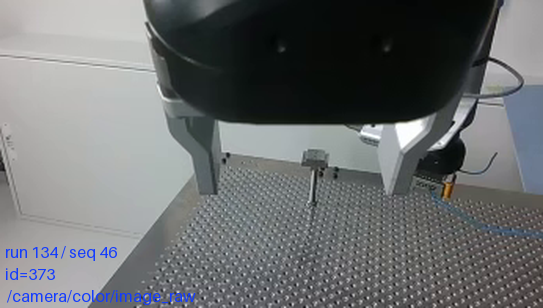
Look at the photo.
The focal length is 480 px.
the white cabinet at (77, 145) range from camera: 1.73 metres
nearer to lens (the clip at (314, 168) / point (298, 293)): point (298, 293)
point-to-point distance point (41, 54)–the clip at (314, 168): 1.20 metres
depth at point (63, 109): 1.66 metres
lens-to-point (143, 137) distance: 1.65 metres
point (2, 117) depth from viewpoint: 1.74 metres
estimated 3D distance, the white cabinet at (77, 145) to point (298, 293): 1.31 metres
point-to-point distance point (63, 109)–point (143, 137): 0.30 metres
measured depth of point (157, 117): 1.60 metres
